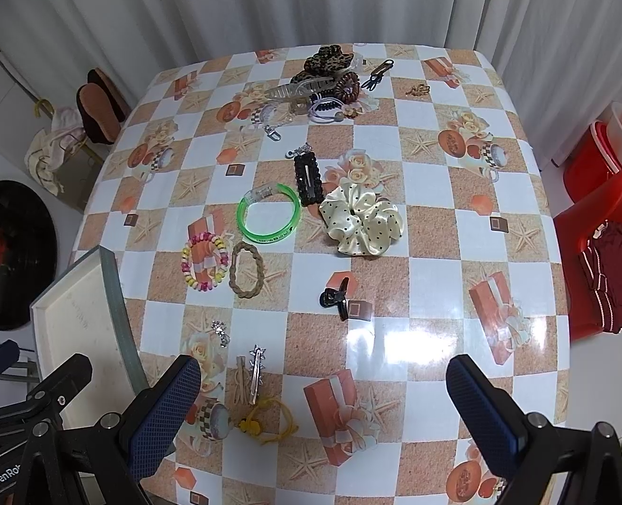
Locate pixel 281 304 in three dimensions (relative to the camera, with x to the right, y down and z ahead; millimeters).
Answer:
(-31, 56, 308)

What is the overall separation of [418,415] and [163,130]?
570 mm

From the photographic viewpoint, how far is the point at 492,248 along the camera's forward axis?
0.30 metres

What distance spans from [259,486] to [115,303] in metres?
0.28

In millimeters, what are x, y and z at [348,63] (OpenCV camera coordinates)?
(53, -284, 367)

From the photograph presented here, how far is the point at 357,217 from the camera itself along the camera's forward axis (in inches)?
11.47

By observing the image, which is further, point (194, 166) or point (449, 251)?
point (194, 166)

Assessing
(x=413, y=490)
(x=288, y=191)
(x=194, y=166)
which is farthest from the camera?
(x=194, y=166)

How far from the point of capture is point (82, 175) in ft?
3.60

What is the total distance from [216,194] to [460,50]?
1.801ft

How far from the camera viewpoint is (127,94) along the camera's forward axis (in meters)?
0.74

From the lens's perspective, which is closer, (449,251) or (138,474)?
(138,474)

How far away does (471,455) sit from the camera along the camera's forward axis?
0.718ft

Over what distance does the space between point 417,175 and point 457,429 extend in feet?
1.00

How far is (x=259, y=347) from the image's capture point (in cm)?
29.4

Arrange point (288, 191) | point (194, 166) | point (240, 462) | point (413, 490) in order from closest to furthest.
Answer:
point (413, 490)
point (240, 462)
point (288, 191)
point (194, 166)

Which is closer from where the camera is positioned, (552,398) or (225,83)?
(552,398)

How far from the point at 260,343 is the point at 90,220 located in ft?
1.23

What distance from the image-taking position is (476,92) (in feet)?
1.26

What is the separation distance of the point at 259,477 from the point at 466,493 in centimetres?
23.2

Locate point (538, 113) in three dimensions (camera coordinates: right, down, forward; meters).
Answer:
(0.746, -0.487, 0.664)

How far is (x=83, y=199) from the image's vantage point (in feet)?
3.67

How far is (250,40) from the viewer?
66.3 cm
